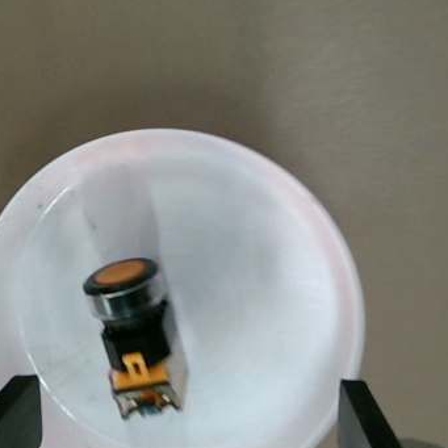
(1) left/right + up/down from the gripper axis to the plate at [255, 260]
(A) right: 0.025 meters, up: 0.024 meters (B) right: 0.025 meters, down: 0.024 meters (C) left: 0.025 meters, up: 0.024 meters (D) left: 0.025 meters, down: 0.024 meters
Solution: A
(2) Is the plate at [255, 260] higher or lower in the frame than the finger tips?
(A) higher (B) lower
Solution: A
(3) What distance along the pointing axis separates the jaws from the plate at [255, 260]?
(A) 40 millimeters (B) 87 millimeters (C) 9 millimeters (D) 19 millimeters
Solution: B
